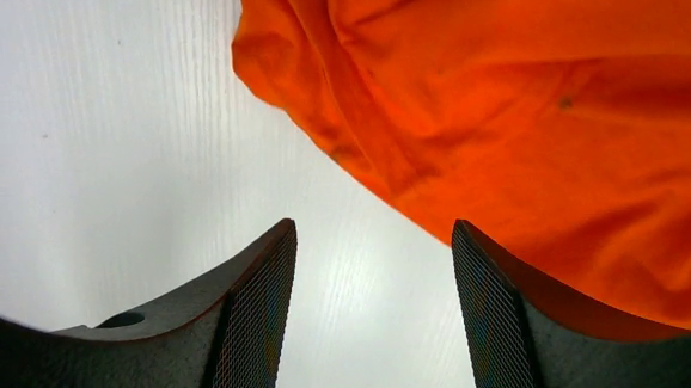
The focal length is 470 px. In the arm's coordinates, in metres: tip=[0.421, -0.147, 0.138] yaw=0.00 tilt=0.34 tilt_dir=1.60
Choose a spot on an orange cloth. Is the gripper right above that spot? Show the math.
Orange cloth: pixel (527, 59)
Going straight down, the gripper lands at: (377, 88)
Gap right in the picture ~ 0.079 m
Gap up in the picture ~ 0.017 m
Picture right, in the arm's axes = (cos(yaw), sin(yaw)) = (cos(0.00), sin(0.00)) = (1.000, 0.000)
Picture up, in the arm's axes = (-sin(yaw), cos(yaw)) = (0.000, 1.000)
Move = gap right * picture right + gap up * picture up = 0.079 * (1.000, 0.000) + 0.017 * (0.000, 1.000) = (0.079, 0.017) m
Target = tip + move = (0.421, -0.147) + (0.079, 0.017) = (0.500, -0.130) m
Length of the move = sqrt(0.079**2 + 0.017**2) = 0.081 m
Lined up (within 0.02 m)? 0.081 >= 0.02, so no
